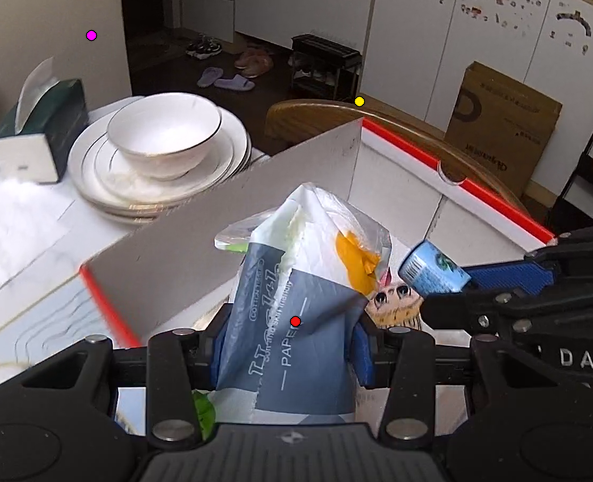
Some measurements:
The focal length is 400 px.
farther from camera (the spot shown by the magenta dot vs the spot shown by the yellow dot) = the spot shown by the yellow dot
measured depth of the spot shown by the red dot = 4.4 inches
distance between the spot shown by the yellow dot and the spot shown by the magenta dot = 57.8 inches
